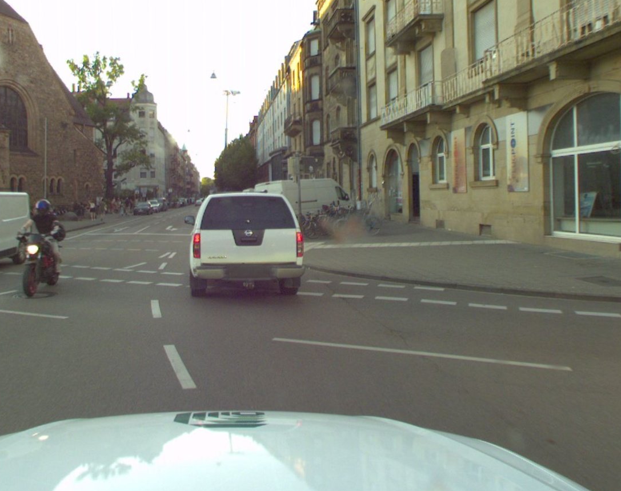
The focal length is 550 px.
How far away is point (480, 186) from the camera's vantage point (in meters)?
19.3

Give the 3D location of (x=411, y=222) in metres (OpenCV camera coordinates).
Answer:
(4.12, -1.04, 25.22)

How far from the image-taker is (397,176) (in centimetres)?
2972

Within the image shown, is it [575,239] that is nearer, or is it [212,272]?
[212,272]

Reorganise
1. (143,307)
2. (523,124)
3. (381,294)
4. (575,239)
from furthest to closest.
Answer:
1. (523,124)
2. (575,239)
3. (381,294)
4. (143,307)

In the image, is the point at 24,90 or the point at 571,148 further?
the point at 24,90

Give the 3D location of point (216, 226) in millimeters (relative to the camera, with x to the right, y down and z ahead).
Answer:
(-1471, -298, 8331)

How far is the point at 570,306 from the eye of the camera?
357 inches

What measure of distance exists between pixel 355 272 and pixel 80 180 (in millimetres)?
51780

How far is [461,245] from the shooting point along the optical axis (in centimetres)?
1641

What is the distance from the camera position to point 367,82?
3184 cm

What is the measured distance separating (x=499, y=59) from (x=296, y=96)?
4021 cm

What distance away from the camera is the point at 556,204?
15940mm

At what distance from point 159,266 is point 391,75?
18.8 metres

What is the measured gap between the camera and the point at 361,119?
33.3m

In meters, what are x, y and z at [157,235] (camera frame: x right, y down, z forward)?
(-7.40, -0.47, 25.74)

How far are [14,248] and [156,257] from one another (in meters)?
3.97

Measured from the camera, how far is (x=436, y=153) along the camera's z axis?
2293 cm

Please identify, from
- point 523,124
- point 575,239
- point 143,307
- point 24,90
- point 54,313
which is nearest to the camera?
point 54,313

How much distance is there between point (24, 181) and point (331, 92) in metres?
30.1

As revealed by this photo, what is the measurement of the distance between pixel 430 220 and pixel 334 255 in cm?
878

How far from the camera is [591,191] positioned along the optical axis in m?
15.8

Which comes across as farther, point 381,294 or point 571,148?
point 571,148
